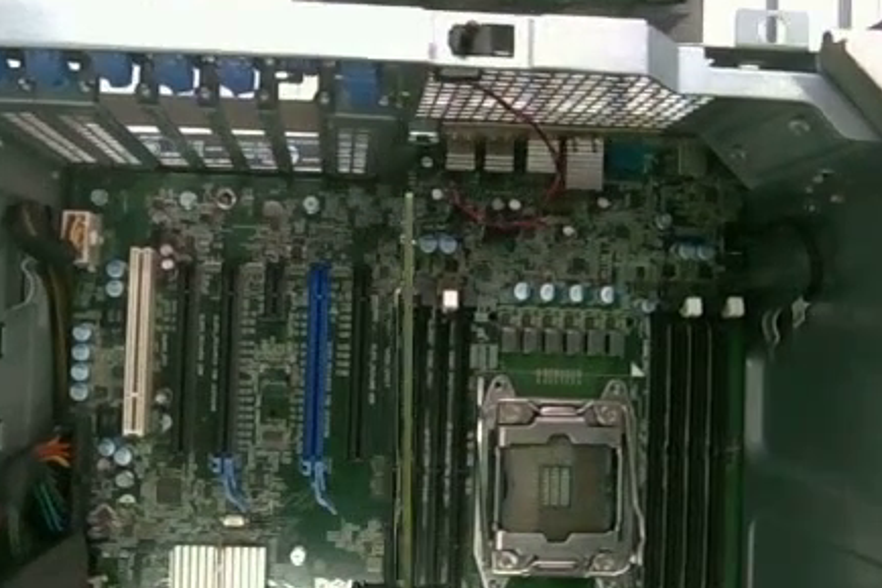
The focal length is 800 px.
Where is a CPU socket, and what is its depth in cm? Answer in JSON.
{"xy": [559, 515], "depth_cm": 37.8}
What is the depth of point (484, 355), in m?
0.38
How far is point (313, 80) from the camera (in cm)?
27.3
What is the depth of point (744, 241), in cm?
38.8
